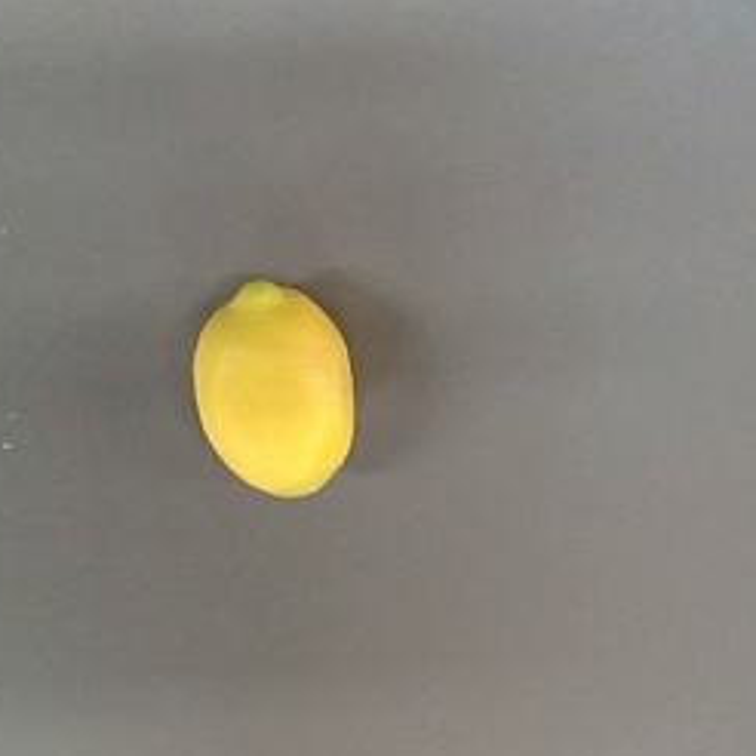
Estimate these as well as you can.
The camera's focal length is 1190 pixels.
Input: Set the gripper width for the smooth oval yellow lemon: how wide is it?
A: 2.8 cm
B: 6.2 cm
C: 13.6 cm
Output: B
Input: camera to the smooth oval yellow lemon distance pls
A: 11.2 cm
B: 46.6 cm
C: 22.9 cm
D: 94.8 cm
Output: B
